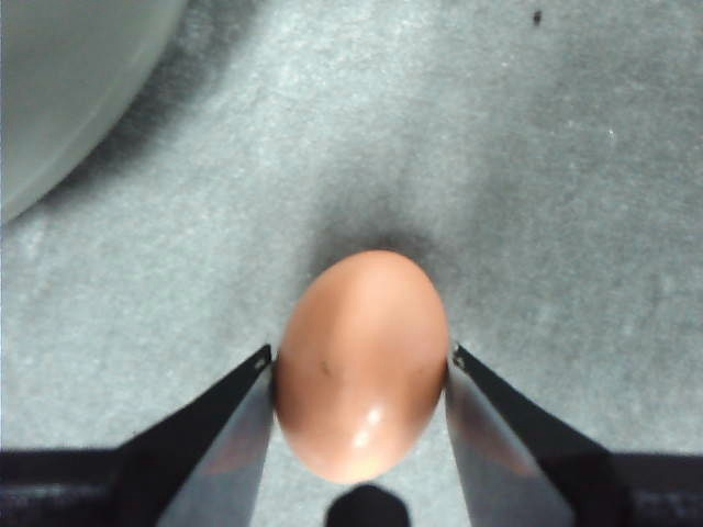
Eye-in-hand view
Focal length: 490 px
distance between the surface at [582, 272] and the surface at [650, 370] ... 4 cm
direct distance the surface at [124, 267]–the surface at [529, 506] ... 13 cm
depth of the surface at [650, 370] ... 15 cm
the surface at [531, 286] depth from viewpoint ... 15 cm
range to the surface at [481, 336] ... 15 cm
